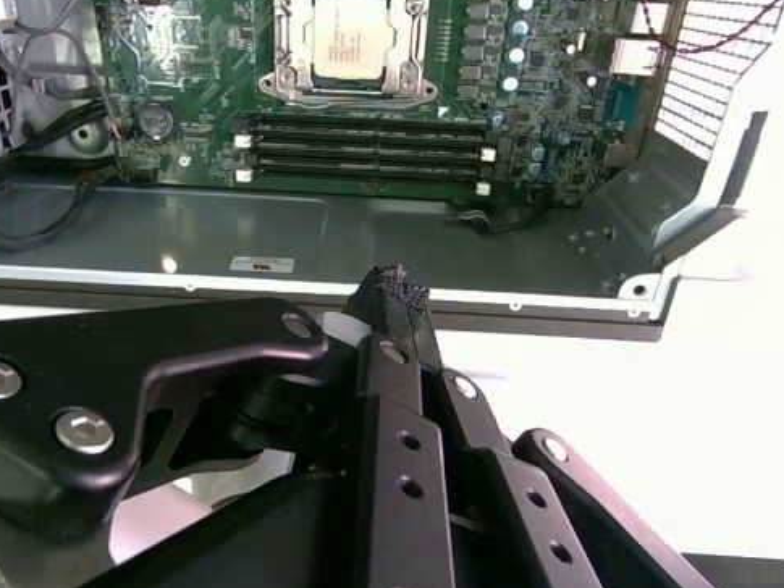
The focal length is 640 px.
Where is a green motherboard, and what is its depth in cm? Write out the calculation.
Pixel: (461, 83)
Endpoints: (109, 84), (653, 84)
Apparent size = 653 - 109 = 544 px
Actual size: about 30.8 cm
Depth = focal length * actual size / apparent size = 640 * 30.8 / 544 = 36.2 cm
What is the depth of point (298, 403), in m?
0.11
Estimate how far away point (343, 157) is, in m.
0.39
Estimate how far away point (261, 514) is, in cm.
8.0
